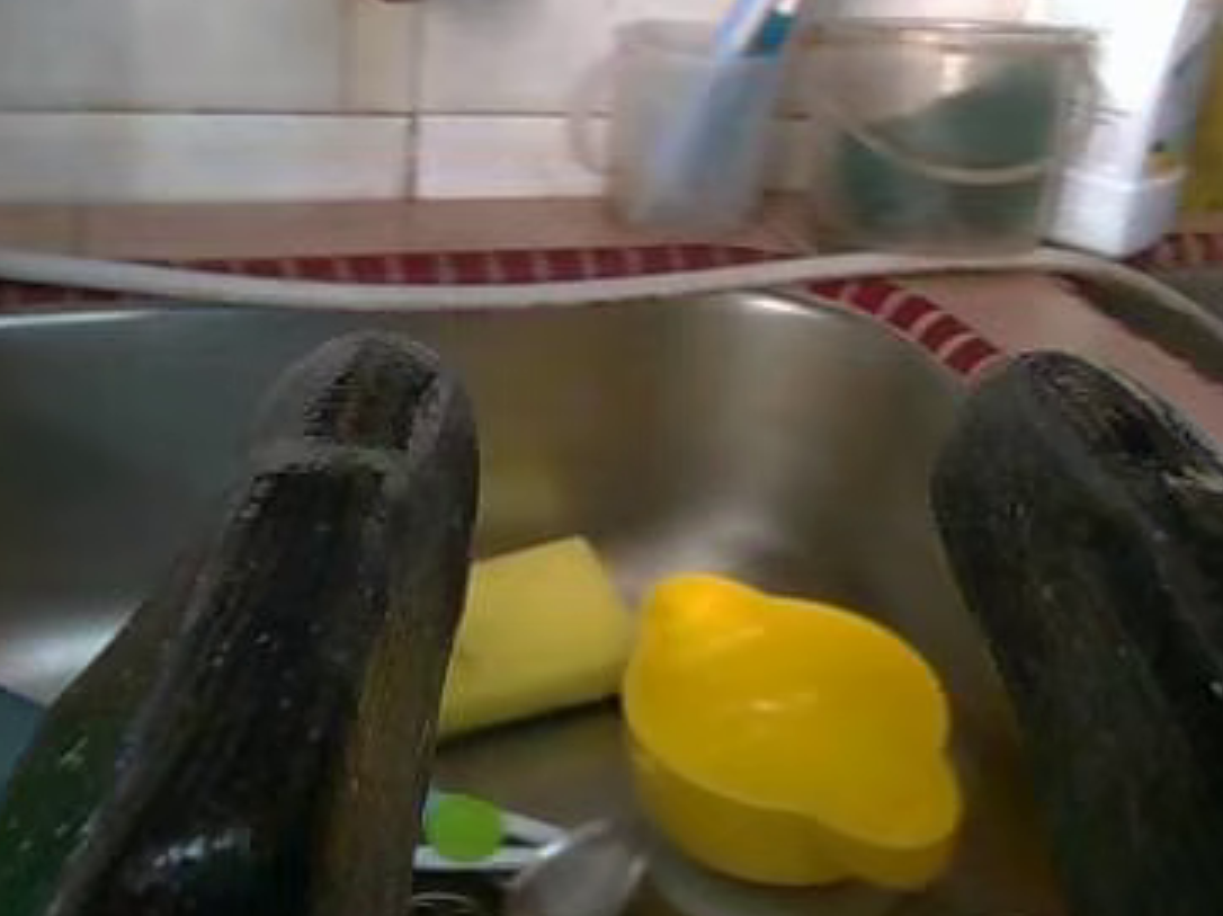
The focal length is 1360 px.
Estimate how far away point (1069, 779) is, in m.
0.081
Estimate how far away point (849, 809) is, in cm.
40.0
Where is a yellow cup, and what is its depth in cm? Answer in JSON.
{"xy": [788, 738], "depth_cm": 43.3}
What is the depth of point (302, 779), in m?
0.059
